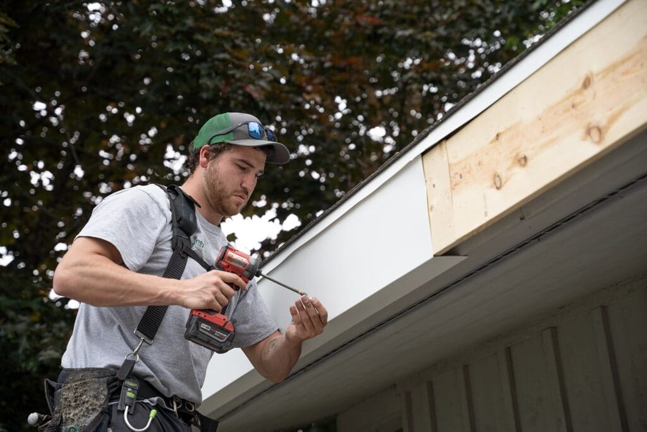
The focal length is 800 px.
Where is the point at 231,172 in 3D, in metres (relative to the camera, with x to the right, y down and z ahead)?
(-0.37, -0.17, 3.23)

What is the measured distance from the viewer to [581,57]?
7.00 feet

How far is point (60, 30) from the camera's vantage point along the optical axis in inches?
304

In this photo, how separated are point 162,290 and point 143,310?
32 centimetres

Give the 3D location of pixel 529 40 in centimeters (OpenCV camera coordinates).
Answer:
(205, -174, 791)

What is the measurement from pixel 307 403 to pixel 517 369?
1306 millimetres

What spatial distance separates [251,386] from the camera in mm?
3824

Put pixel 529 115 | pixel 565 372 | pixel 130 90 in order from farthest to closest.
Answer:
1. pixel 130 90
2. pixel 565 372
3. pixel 529 115

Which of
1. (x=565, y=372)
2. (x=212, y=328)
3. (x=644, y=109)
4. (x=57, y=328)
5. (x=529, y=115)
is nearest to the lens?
(x=644, y=109)

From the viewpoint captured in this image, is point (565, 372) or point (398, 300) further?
point (565, 372)

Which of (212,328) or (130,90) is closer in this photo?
(212,328)

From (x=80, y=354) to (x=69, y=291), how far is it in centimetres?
32

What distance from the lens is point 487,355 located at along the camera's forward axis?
13.2 feet

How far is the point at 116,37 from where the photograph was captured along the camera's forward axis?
307 inches

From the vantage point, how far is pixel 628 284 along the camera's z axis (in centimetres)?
338

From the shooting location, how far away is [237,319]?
3289 mm

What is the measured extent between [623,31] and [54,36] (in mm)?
6693

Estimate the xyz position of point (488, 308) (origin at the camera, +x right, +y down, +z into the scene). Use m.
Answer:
(0.72, 0.40, 3.46)

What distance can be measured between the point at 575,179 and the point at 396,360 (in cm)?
202

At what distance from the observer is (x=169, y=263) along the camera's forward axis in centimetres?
289

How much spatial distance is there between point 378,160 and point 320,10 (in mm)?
1830

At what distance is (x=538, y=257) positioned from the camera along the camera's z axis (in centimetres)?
291
